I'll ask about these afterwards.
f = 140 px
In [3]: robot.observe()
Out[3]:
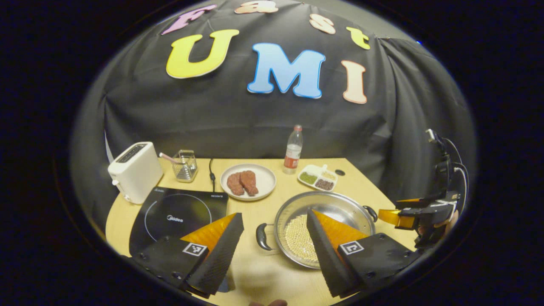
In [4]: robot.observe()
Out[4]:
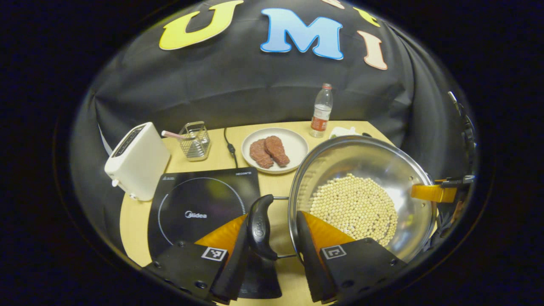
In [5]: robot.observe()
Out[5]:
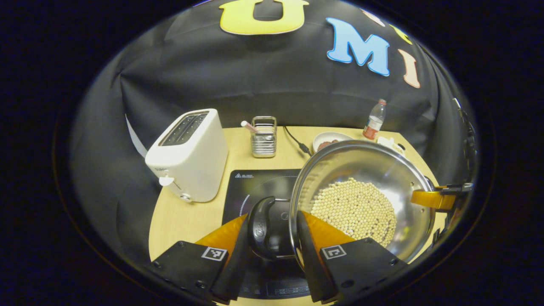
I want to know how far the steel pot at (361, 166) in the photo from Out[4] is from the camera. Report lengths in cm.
Looks like 22.5 centimeters.

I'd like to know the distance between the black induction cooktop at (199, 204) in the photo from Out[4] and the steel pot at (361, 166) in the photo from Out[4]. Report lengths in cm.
Looks like 33.8 centimeters.

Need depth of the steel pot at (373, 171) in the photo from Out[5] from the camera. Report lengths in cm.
About 21.6 centimeters from the camera.

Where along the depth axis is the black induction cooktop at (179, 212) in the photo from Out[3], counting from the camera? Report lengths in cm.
Estimated at 27.6 centimeters.

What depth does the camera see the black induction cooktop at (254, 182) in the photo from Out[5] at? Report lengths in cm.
It's about 29.2 centimeters away.

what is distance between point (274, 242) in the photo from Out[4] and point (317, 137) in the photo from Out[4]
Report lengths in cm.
roughly 41.7 centimeters

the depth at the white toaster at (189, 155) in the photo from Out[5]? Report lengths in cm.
Its depth is about 21.4 centimeters.

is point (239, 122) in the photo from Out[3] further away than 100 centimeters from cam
No

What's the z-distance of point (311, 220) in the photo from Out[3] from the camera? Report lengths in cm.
About 12.4 centimeters.

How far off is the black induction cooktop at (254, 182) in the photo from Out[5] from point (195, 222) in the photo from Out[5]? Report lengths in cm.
They're about 19.8 centimeters apart.

